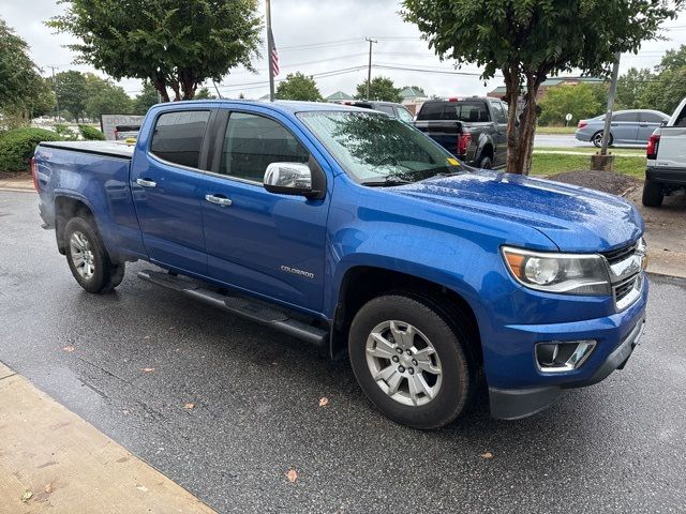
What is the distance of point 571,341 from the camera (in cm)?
241

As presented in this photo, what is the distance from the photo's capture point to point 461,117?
11984mm

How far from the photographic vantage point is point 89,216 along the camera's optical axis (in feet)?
16.3

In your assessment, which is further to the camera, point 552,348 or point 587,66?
point 587,66

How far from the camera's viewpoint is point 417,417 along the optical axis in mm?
2863

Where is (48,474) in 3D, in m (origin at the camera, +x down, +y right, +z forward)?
(1.10, -1.49, 2.51)

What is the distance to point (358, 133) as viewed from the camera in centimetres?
360

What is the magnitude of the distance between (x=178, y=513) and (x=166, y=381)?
1.34m

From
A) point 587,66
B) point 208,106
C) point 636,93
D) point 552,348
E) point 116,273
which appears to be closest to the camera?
point 552,348

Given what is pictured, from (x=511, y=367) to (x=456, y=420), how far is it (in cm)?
68

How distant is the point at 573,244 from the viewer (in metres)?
2.42

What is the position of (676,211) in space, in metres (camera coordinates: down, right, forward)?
(-0.77, 5.64, 8.41)

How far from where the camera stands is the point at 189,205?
3830 millimetres

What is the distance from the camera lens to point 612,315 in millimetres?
2502

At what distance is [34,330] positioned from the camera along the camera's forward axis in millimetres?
4328

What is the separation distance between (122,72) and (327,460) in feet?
43.3

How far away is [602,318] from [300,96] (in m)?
59.1

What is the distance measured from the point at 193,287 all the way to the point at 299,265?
131cm

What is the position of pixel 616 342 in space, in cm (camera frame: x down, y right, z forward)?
(43, 139, 253)

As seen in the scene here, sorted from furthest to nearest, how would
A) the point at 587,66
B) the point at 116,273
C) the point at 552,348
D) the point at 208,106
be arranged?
the point at 587,66 > the point at 116,273 > the point at 208,106 > the point at 552,348

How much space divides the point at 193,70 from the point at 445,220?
12.7 m

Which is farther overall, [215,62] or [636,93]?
[636,93]

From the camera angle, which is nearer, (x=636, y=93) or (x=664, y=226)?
(x=664, y=226)
